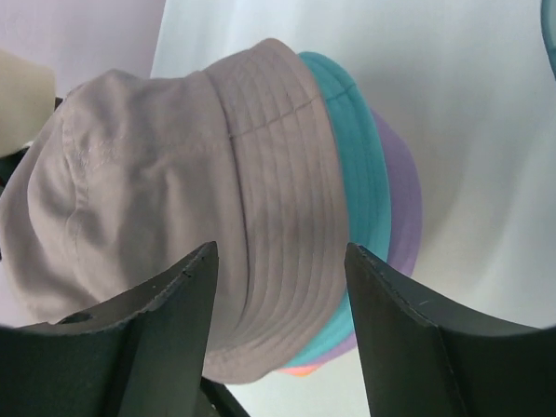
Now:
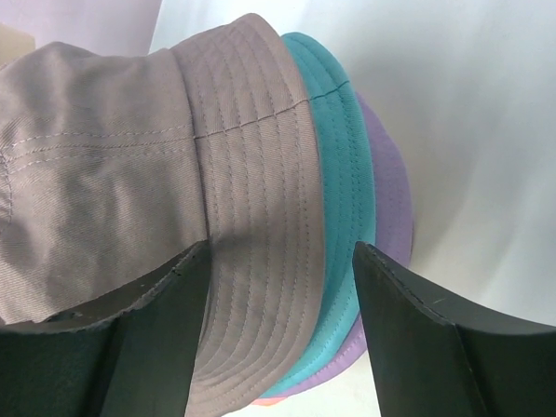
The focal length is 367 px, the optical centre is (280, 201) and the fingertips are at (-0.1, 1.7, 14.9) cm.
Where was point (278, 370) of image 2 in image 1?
[316, 326]
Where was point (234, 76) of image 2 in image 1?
[258, 86]
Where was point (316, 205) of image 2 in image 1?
[337, 184]
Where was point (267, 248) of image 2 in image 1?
[297, 224]
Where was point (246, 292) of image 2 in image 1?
[280, 266]
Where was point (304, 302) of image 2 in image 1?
[332, 272]
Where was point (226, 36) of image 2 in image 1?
[249, 58]
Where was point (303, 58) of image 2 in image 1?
[314, 70]
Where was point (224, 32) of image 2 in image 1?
[248, 54]
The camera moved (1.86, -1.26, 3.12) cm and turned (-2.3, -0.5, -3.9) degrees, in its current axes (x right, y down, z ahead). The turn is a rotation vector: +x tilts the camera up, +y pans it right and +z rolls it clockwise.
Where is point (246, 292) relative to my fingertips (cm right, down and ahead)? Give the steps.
Same point in image 1: (280, 266)
Lens distortion: small
Without the rotation = (280, 266) rotated by (2.3, 0.5, 3.9) degrees = (279, 251)
Disparity in y = 251 - 292 = -41 px
Pixels from centre = 251 - 201 = 50 px
Depth = (focal length * move down - pixels from centre * move ahead) / disparity = (367 * (-1.26) - 50 * 3.12) / (-41) = (-462.42 - 156) / (-41) = -618.42 / (-41) = 15.1 cm
Right of the camera = (x - centre x) * depth / focal length = (246 - 280) * 15.1 / 367 = -1.4 cm
Down from the camera = (y - centre y) * depth / focal length = (292 - 201) * 15.1 / 367 = 3.7 cm
From the fingertips = (right, down, depth) - fingertips = (-1.4, 3.7, 15.1) - (-0.1, 1.7, 14.9) = (-1.3, 2.0, 0.2) cm
Between the fingers? maybe
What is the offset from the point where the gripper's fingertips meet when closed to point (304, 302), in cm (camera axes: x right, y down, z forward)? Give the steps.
Same point in image 1: (332, 272)
Lens distortion: small
Without the rotation = (332, 272) rotated by (2.3, 0.5, 3.9) degrees = (330, 260)
Disparity in y = 260 - 302 = -42 px
Pixels from centre = 260 - 201 = 59 px
Depth = (focal length * move down - pixels from centre * move ahead) / disparity = (367 * (-1.26) - 59 * 3.12) / (-42) = (-462.42 - 184.08) / (-42) = -646.5 / (-42) = 15.4 cm
Right of the camera = (x - centre x) * depth / focal length = (304 - 280) * 15.4 / 367 = 1.0 cm
Down from the camera = (y - centre y) * depth / focal length = (302 - 201) * 15.4 / 367 = 4.2 cm
From the fingertips = (right, down, depth) - fingertips = (1.0, 4.2, 15.4) - (-0.1, 1.7, 14.9) = (1.1, 2.5, 0.5) cm
Between the fingers? no
